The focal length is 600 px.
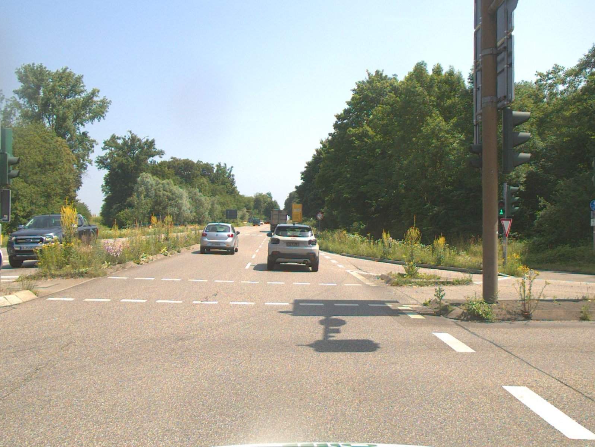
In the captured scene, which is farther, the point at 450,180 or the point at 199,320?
the point at 450,180

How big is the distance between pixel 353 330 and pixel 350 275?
35.8 feet

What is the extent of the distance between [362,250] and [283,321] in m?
21.1

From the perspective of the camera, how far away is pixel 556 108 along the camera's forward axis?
4589cm

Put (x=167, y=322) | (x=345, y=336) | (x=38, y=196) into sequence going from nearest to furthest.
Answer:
(x=345, y=336) < (x=167, y=322) < (x=38, y=196)

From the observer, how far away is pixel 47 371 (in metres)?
6.38

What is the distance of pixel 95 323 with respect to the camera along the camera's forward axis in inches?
367

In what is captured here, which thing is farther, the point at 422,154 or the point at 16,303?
the point at 422,154

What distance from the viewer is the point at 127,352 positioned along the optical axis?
7355 millimetres

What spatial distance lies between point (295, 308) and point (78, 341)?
4.65 meters

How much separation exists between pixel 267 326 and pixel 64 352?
316 centimetres

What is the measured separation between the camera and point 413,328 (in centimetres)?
931

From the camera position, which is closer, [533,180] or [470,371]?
[470,371]

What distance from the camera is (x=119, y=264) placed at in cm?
1861

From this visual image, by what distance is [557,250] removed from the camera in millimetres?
27703

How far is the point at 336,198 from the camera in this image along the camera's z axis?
5549 cm

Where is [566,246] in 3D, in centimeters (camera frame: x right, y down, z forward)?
(1235, 100, 2755)

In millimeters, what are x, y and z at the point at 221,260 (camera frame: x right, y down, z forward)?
(-3210, 1496, 25480)

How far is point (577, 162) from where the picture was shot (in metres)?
37.7

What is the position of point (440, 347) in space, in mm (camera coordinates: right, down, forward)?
(1874, 1543, 7860)

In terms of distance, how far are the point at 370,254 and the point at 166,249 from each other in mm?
10005

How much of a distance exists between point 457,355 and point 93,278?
1107cm

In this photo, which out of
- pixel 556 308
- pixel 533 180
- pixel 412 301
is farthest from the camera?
pixel 533 180
